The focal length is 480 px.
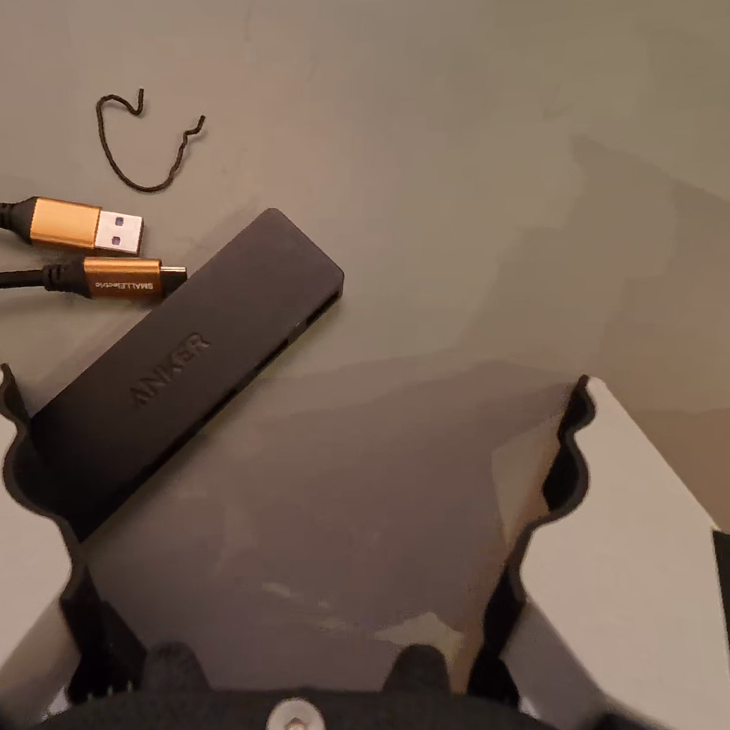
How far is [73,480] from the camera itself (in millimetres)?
111

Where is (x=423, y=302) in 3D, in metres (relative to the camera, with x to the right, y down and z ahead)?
(0.015, -0.018, 0.150)

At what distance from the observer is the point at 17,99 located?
0.144 meters

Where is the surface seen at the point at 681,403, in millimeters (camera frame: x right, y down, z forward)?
(88, 12, 154)

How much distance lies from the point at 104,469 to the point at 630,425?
0.122 meters

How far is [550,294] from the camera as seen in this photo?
0.514ft

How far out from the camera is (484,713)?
0.167ft

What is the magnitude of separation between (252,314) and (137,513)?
2.50 inches

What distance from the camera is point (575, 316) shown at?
156 mm

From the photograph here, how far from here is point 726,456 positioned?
0.499ft

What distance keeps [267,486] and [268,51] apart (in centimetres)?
13.9

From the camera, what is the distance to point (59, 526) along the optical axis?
69mm

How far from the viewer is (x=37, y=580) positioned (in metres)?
0.060

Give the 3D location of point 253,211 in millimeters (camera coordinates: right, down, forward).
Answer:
(-36, -47, 148)

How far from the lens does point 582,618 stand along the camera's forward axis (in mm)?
68
